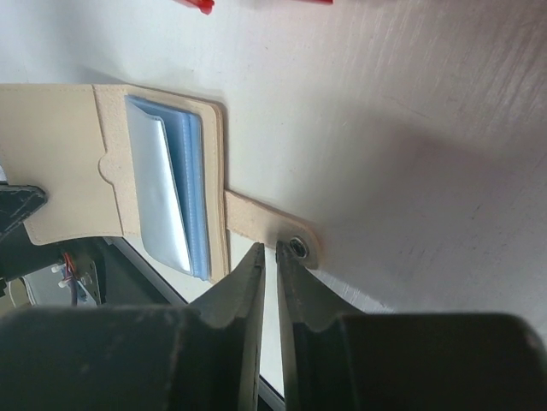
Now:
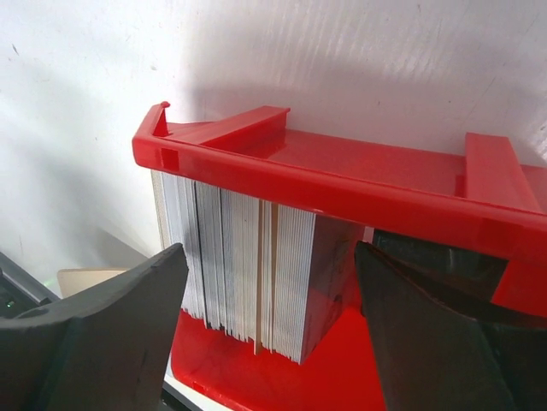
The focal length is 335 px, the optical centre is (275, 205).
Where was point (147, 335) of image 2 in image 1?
on the gripper
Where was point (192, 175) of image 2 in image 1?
moved
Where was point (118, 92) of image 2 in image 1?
out of view
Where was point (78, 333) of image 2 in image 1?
on the gripper
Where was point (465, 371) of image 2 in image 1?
on the gripper
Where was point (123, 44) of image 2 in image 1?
out of view
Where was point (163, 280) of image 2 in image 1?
on the gripper
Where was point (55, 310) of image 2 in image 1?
on the gripper
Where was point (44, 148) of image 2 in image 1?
out of view
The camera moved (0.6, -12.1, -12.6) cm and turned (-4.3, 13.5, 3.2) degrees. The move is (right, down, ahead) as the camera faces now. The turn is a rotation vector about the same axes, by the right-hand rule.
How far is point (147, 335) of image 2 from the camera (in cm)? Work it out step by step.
Match in image 1: it moves with the camera, so can't triangulate
Estimated depth: about 9.9 cm
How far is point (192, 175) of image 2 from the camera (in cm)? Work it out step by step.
Match in image 1: it moved, so can't triangulate
Estimated depth: about 9.5 cm
